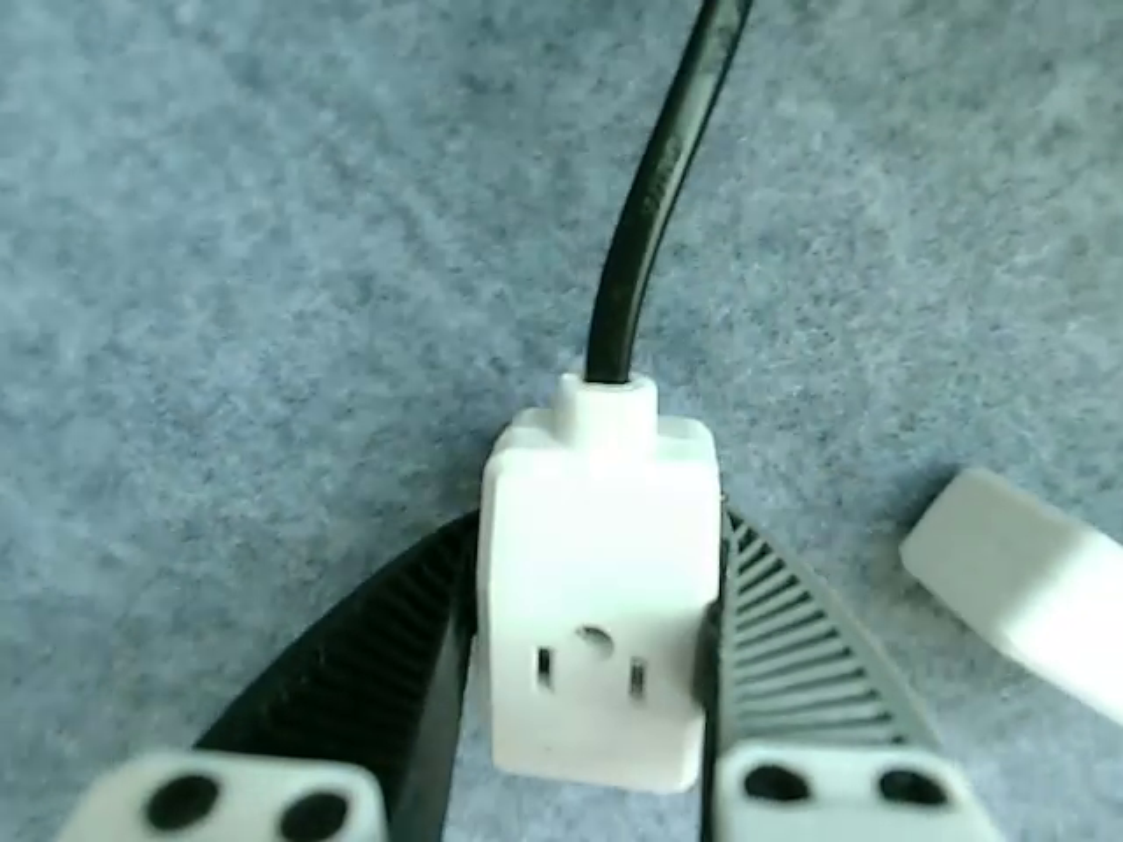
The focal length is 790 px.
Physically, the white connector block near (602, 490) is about 0.05 m in length.
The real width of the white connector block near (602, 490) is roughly 0.03 m.
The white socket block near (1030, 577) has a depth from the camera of 0.11 m.
